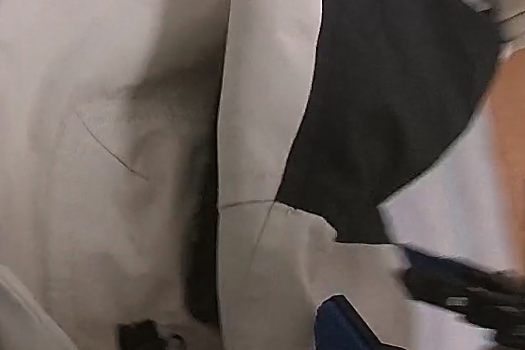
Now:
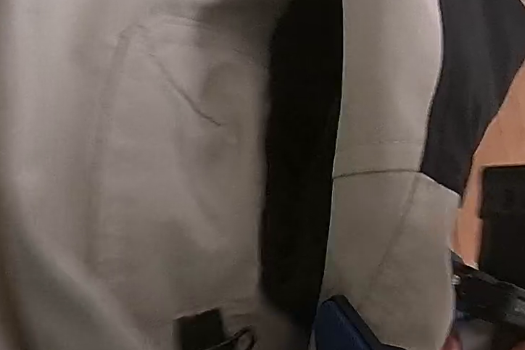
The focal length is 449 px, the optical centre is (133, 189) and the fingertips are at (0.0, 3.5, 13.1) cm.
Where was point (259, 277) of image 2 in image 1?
[182, 295]
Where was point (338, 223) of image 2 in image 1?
[221, 248]
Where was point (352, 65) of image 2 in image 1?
[223, 119]
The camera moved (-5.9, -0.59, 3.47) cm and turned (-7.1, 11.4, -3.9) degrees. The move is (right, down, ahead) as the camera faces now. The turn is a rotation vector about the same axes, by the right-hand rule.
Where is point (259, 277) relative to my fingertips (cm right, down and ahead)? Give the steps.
Same point in image 1: (182, 295)
Lens distortion: small
With the camera's turn undone = (182, 295) rotated by (7.1, -11.4, 3.9) degrees = (87, 237)
Parallax in x = 87 − 259 = -172 px
Pixels from centre = 87 − 133 = -46 px
Depth = (focal length × move right − pixels from centre × move ahead) / parallax = (449 × (-5.9) − (-46) × 3.47) / (-172) = (-2649.1 − (-159.62)) / (-172) = -2489.48 / (-172) = 14.5 cm
Right of the camera ≈ 4.3 cm
Down from the camera ≈ 3.0 cm
From the fingertips = (right, down, depth) − fingertips = (4.3, 3.0, 14.5) − (0.0, 3.5, 13.1) = (4.3, -0.5, 1.4) cm
Between the fingers? maybe
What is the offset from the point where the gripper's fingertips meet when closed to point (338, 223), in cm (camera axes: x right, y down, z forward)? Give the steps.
Same point in image 1: (221, 248)
Lens distortion: large, but it has little effect on this depth
With the camera's turn undone = (221, 248) rotated by (7.1, -11.4, 3.9) degrees = (128, 194)
Parallax in x = 128 − 338 = -210 px
Pixels from centre = 128 − 133 = -5 px
Depth = (focal length × move right − pixels from centre × move ahead) / parallax = (449 × (-5.9) − (-5) × 3.47) / (-210) = (-2649.1 − (-17.35)) / (-210) = -2631.75 / (-210) = 12.5 cm
Right of the camera ≈ 6.2 cm
Down from the camera ≈ 1.0 cm
From the fingertips = (right, down, depth) − fingertips = (6.2, 1.0, 12.5) − (0.0, 3.5, 13.1) = (6.2, -2.5, -0.6) cm
Between the fingers? no
